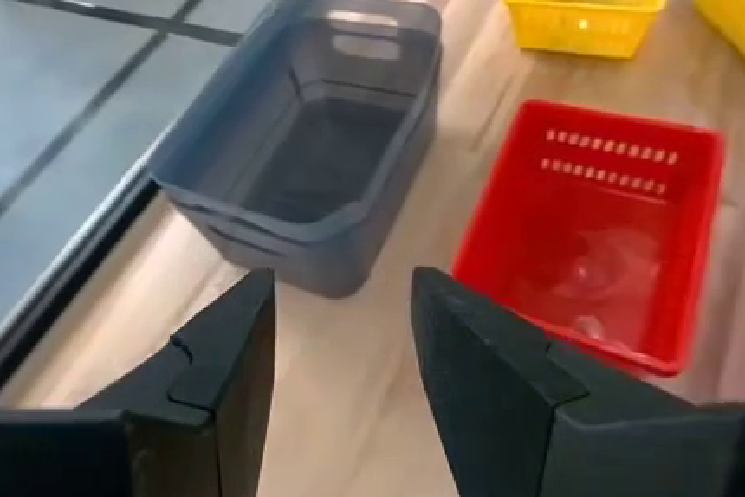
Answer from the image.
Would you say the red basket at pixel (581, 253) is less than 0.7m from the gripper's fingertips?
yes
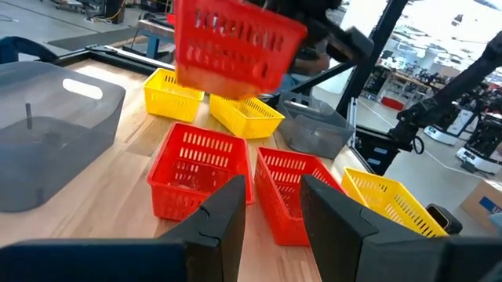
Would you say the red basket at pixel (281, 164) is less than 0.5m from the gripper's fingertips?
yes
